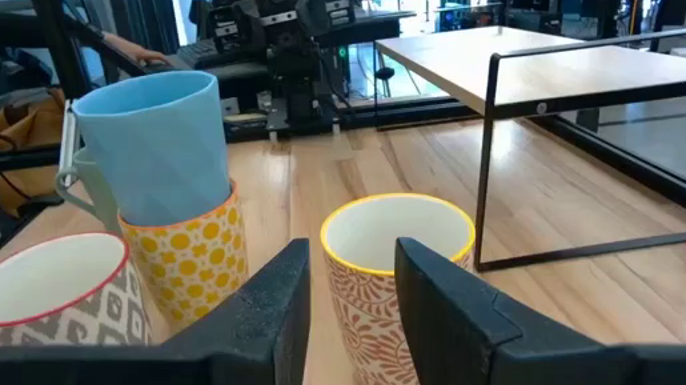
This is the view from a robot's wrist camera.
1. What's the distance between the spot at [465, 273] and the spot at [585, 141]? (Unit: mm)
approximately 592 mm
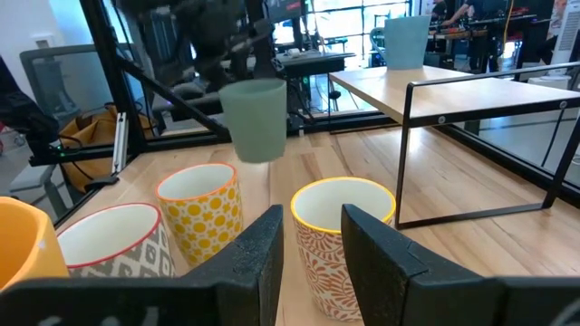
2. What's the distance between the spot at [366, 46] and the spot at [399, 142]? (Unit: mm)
approximately 3445 mm
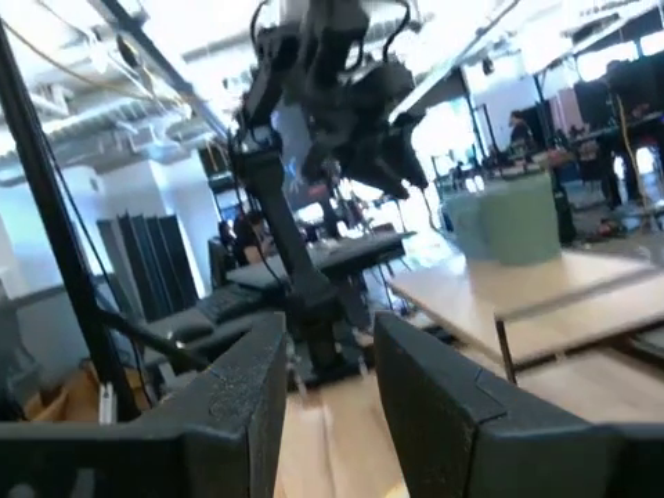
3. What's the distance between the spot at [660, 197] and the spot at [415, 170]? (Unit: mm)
approximately 4829 mm
